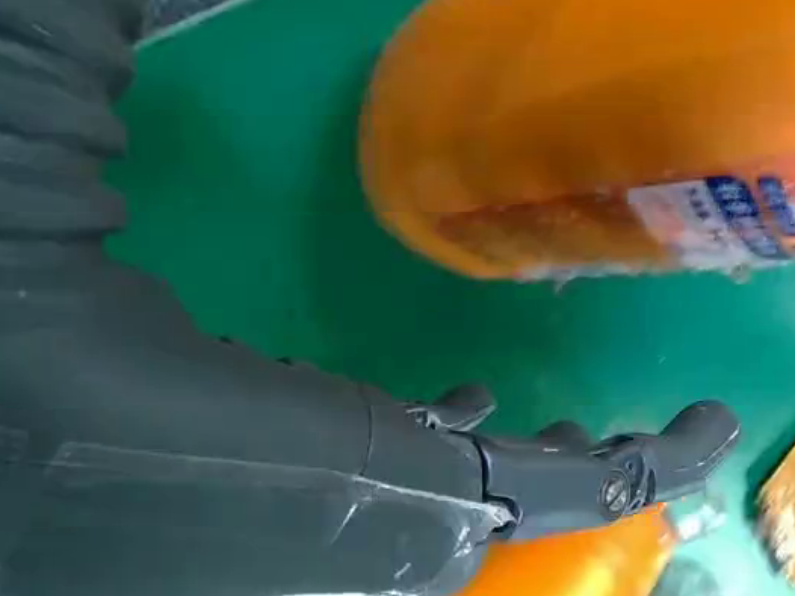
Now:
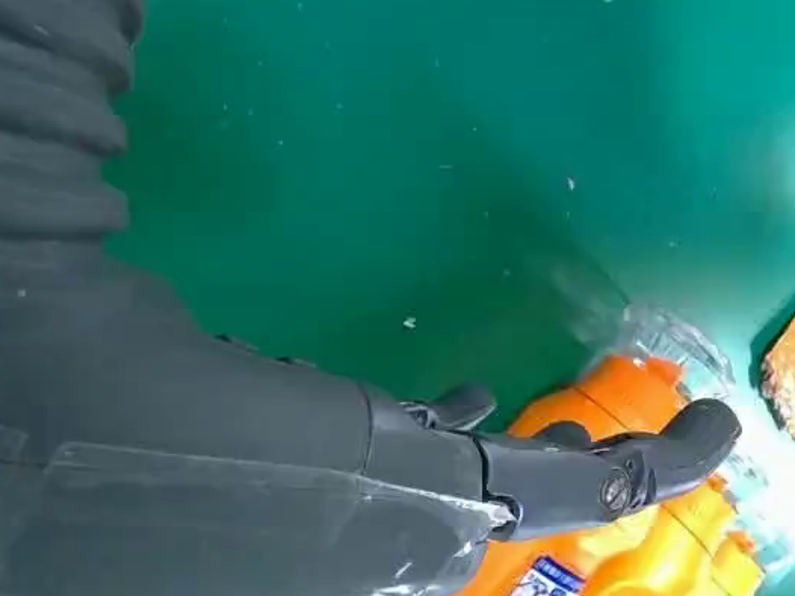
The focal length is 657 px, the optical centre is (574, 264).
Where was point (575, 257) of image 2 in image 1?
[559, 365]
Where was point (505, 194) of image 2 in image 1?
[489, 292]
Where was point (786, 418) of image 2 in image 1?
[783, 560]
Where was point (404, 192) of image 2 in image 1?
[381, 281]
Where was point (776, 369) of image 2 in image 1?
[772, 504]
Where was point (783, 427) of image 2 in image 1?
[779, 571]
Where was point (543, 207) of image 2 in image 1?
[528, 310]
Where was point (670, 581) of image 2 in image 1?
out of view
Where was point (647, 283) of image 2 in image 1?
[635, 399]
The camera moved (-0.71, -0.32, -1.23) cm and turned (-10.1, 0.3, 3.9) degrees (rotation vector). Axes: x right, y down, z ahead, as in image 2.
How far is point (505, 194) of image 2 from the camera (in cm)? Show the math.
Same point in image 1: (489, 292)
Lens distortion: small
Corrected for the turn = (489, 292) rotated by (10.1, -0.3, -3.9) degrees = (483, 182)
Disparity in x = 483 − 505 = -22 px
Pixels from centre = 483 − 574 = -91 px
Depth = (focal length × move right − pixels from centre × move ahead) ÷ disparity = (657 × (-0.71) − (-91) × (-1.23)) ÷ (-22) = (-466.47 − 111.93) ÷ (-22) = -578.4 ÷ (-22) = 26.3 cm
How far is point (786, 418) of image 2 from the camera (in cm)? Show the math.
Same point in image 1: (783, 560)
Lens distortion: small
Corrected for the turn = (783, 560) rotated by (10.1, -0.3, -3.9) degrees = (782, 416)
Disparity in x = 782 − 786 = -4 px, too small to triangulate
Depth ≈ 48.2 cm
